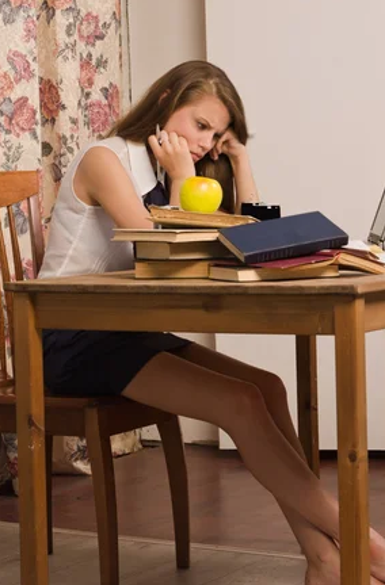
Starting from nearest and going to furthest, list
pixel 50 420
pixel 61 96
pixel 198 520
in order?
pixel 50 420 < pixel 198 520 < pixel 61 96

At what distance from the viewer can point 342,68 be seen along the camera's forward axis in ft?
12.8

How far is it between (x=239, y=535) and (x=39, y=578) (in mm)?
949

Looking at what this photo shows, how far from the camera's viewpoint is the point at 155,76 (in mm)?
4362

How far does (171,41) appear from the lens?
4323 millimetres

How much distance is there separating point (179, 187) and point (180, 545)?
0.77 metres

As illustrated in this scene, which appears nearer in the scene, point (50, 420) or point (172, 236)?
point (172, 236)

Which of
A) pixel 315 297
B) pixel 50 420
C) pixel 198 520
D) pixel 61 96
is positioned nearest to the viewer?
pixel 315 297

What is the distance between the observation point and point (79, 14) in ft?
13.1

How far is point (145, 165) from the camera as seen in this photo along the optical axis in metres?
2.67

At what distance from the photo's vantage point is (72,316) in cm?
208

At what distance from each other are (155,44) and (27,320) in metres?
2.43

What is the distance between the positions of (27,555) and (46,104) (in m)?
2.06

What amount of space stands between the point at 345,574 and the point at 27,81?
2190mm

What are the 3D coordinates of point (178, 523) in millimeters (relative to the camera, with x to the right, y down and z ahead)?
(-31, 501, 2680)

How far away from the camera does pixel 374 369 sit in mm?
3927

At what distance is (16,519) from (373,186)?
1.52m

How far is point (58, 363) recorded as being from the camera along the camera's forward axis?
2.51m

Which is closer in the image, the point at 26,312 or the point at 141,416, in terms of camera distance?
the point at 26,312

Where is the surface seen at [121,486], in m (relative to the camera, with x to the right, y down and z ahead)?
(-0.21, 0.57, 3.63)

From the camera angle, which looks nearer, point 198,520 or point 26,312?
point 26,312

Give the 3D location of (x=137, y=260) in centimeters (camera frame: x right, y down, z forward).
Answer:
(-9, -5, 207)

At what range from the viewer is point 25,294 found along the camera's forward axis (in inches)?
83.0
